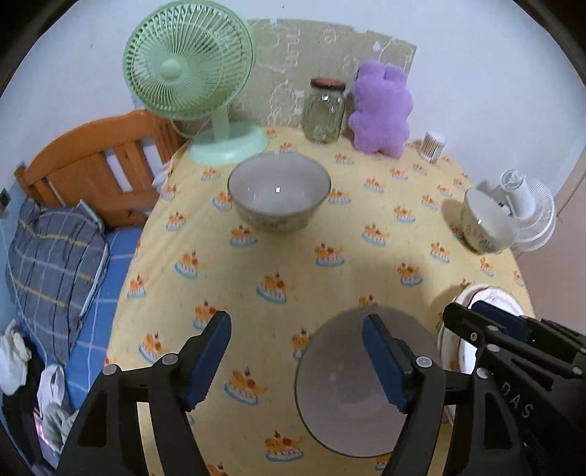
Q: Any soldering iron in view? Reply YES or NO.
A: NO.
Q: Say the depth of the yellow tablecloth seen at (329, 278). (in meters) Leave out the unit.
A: 0.270
